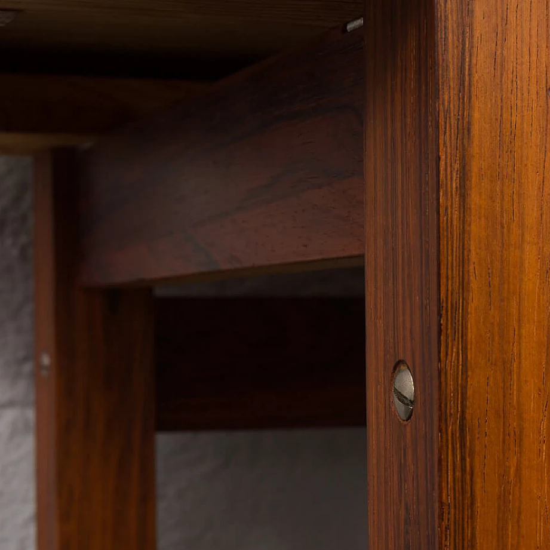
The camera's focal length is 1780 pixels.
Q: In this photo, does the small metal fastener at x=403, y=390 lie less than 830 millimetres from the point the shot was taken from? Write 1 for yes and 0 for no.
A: 1
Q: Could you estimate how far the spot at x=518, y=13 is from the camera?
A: 342 millimetres
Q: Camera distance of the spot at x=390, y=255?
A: 358 millimetres
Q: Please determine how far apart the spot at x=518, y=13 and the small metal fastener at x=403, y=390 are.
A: 77 millimetres
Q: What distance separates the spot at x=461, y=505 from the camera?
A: 341 millimetres
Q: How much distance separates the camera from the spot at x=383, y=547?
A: 364 millimetres
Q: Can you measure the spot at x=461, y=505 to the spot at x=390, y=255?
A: 54 millimetres
